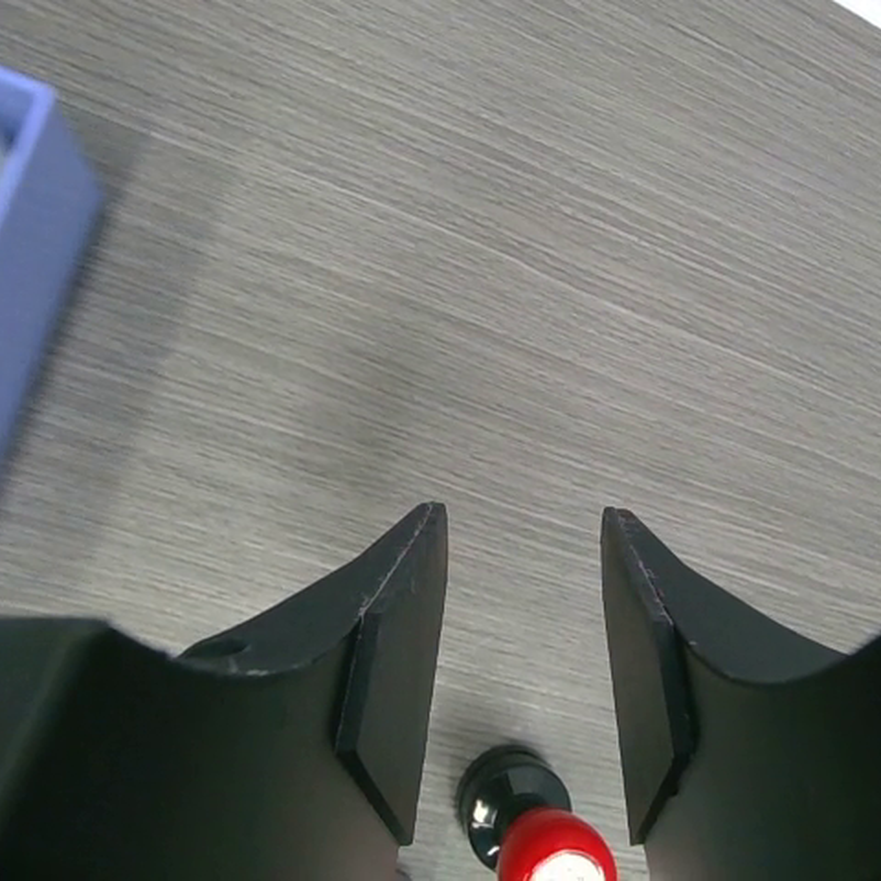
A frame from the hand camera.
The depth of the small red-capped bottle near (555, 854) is 8.4 inches.
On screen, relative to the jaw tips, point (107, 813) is lower.
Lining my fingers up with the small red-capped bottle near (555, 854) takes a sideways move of 0.4 inches right.
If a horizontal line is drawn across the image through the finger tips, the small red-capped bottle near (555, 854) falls below it.
